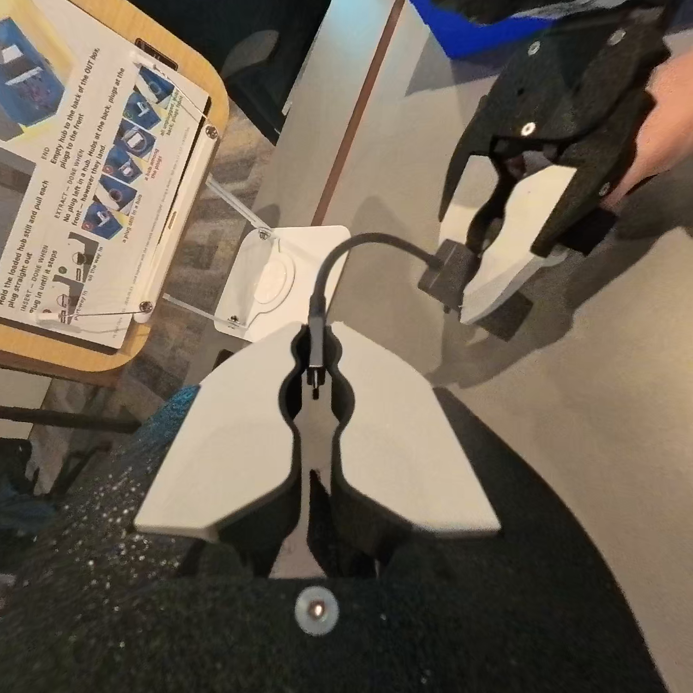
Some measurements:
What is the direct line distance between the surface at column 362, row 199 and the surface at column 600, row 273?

264 millimeters.

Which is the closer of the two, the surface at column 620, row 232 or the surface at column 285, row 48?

The surface at column 620, row 232.

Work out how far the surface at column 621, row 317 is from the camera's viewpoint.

274 millimeters.

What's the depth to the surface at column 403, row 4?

514 millimeters.

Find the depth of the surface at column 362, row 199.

453 millimeters.

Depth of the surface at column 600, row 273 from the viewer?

289 millimeters.

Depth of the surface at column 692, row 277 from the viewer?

259 millimeters.

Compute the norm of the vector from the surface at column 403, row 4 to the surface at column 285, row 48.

686 millimeters.

